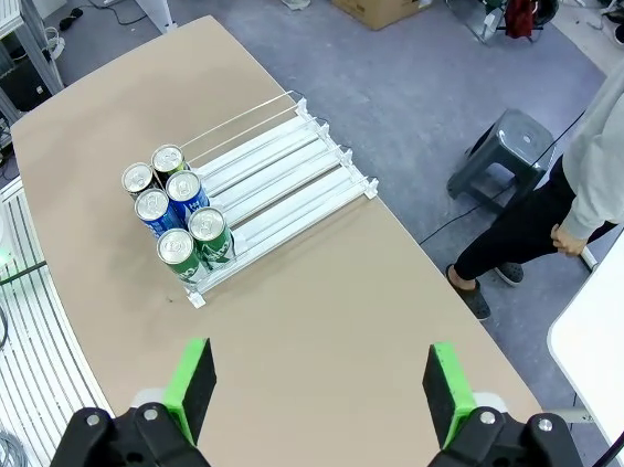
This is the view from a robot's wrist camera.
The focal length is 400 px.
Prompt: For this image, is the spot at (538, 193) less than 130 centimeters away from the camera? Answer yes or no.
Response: yes

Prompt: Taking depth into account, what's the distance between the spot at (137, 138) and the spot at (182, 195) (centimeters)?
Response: about 30.4 centimeters

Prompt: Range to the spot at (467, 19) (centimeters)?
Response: about 229.0 centimeters

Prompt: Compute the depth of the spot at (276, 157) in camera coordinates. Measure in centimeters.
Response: about 74.2 centimeters

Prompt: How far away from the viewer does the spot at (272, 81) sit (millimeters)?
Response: about 822 millimeters

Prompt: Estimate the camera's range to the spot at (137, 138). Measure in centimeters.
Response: about 75.4 centimeters

